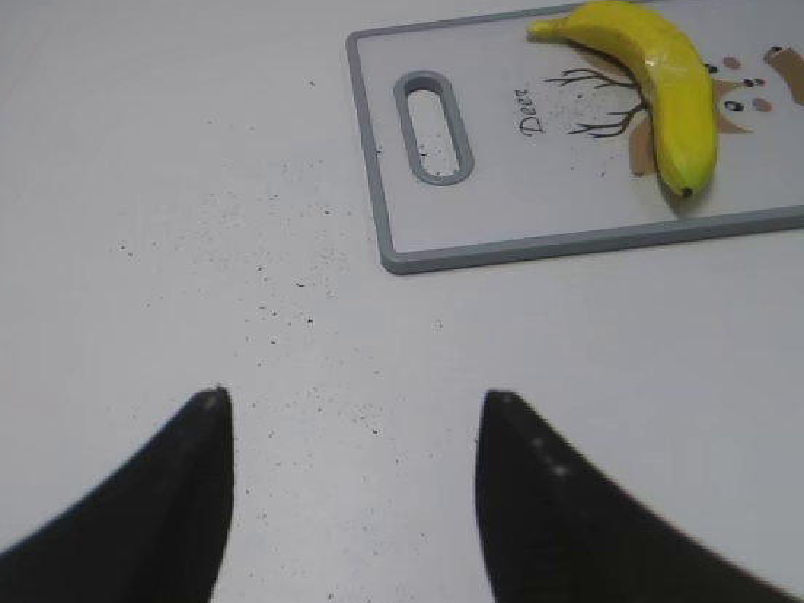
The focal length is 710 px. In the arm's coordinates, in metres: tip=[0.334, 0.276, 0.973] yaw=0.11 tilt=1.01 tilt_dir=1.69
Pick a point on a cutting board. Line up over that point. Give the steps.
Cutting board: at (530, 165)
Going straight down, the gripper lands: below the image
Error right in the image ≈ 0.109 m
Error up in the image ≈ 0.271 m
Image right, in the arm's axes = (cos(yaw), sin(yaw)) = (cos(0.11), sin(0.11)) = (0.994, 0.110)
Image up, in the arm's axes = (-sin(yaw), cos(yaw)) = (-0.110, 0.994)
Move = error right · image right + error up · image up = 0.109 · (0.994, 0.110) + 0.271 · (-0.110, 0.994) = (0.079, 0.281) m
New position = tip + move = (0.334, 0.276) + (0.079, 0.281) = (0.413, 0.557) m
Distance to move = √(0.079² + 0.281²) = 0.292 m
Lined up before moving (within 0.02 m)? 0.292 ≥ 0.02, so no
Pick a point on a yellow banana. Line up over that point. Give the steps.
Yellow banana: at (624, 31)
Going straight down, the gripper lands: below the image
Error right in the image ≈ 0.179 m
Error up in the image ≈ 0.362 m
Image right, in the arm's axes = (cos(yaw), sin(yaw)) = (cos(0.11), sin(0.11)) = (0.994, 0.110)
Image up, in the arm's axes = (-sin(yaw), cos(yaw)) = (-0.110, 0.994)
Move = error right · image right + error up · image up = 0.179 · (0.994, 0.110) + 0.362 · (-0.110, 0.994) = (0.138, 0.380) m
New position = tip + move = (0.334, 0.276) + (0.138, 0.380) = (0.472, 0.656) m
Distance to move = √(0.138² + 0.380²) = 0.404 m
Lined up before moving (within 0.02 m)? 0.404 ≥ 0.02, so no
